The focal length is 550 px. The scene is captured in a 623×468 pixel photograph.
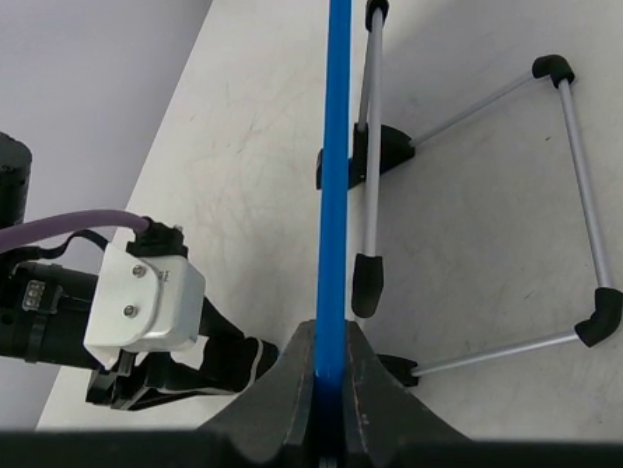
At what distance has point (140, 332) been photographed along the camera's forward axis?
25.1 cm

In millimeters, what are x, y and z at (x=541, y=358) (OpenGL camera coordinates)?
(104, -56, -240)

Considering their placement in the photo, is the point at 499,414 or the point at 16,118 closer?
the point at 499,414

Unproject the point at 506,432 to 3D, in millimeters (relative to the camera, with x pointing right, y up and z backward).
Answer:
(89, -91, -240)

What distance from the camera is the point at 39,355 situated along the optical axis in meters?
0.301

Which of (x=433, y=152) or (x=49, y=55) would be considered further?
(x=49, y=55)

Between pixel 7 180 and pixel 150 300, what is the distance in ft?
0.286

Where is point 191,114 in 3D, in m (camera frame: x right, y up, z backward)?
(-0.147, 0.145, -0.687)

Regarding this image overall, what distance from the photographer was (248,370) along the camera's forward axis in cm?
37.4

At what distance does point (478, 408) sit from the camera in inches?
10.01

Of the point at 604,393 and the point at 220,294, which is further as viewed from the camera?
the point at 220,294

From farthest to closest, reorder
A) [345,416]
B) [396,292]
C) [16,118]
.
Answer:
[16,118]
[396,292]
[345,416]

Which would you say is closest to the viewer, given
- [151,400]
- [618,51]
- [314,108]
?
[618,51]

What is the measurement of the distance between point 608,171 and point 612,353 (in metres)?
0.086

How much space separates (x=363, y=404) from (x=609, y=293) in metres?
0.176

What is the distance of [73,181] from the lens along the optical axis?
0.753m

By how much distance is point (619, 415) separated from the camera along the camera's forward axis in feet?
0.679

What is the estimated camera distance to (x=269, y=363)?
14.97 inches

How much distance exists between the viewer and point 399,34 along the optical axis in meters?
0.418

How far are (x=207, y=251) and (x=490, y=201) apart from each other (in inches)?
11.95

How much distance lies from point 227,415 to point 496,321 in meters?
0.207

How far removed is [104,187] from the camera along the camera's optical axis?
2.552 feet

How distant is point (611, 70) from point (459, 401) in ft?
0.591
